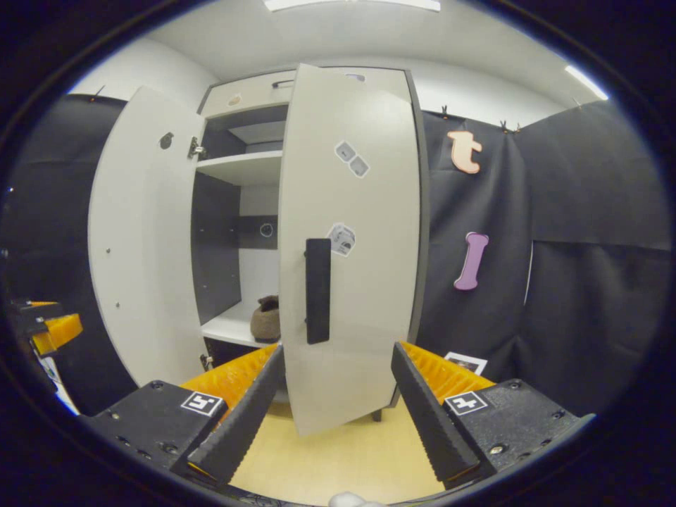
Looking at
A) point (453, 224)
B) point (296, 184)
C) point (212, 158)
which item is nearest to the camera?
point (296, 184)

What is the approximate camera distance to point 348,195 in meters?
0.328

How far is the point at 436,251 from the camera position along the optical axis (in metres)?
0.936

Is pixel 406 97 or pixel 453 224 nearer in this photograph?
pixel 406 97

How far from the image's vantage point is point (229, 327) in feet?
1.592

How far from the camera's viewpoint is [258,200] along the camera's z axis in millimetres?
688

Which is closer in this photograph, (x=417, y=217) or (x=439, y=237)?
(x=417, y=217)

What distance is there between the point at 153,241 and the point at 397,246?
1.435ft

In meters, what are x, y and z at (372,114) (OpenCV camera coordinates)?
(0.065, -0.293, 0.338)

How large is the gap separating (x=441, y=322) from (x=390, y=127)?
95.4 centimetres

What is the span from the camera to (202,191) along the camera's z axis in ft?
1.497

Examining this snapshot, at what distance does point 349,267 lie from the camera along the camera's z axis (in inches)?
13.24

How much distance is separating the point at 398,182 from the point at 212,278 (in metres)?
0.518

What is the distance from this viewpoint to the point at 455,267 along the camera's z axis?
0.927m

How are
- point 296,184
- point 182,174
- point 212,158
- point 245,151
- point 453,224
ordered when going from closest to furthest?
1. point 296,184
2. point 182,174
3. point 212,158
4. point 245,151
5. point 453,224

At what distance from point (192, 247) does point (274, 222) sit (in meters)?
0.306

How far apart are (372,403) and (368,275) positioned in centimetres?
33.8

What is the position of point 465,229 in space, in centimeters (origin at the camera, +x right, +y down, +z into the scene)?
(58.5, -12.6, 91.4)

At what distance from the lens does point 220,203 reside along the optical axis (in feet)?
1.815

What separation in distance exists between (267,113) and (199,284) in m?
0.498

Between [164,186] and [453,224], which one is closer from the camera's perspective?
[164,186]

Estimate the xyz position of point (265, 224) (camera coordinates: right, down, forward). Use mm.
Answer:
(-235, -108, 696)

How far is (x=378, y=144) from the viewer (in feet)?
1.132
